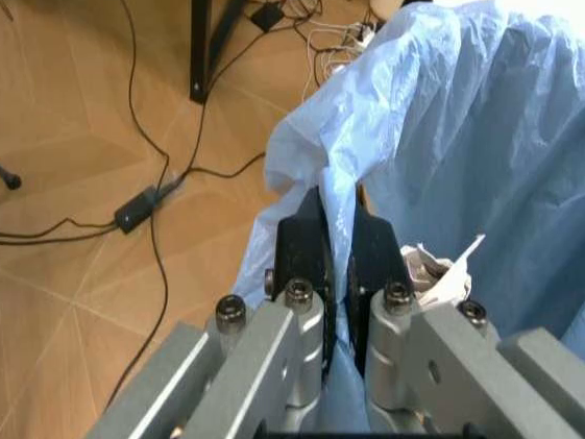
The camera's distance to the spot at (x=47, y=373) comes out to 78.1 cm.
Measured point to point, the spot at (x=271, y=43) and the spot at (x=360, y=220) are 152.4 cm apart.
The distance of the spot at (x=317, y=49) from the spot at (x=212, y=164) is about 74.6 cm.
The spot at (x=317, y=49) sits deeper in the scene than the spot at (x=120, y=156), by 51.7 cm.
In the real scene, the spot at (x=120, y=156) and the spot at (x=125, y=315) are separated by 39.9 cm, point to point.
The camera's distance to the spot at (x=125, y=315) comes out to 87.6 cm.
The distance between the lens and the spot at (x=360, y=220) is 11.8 cm.
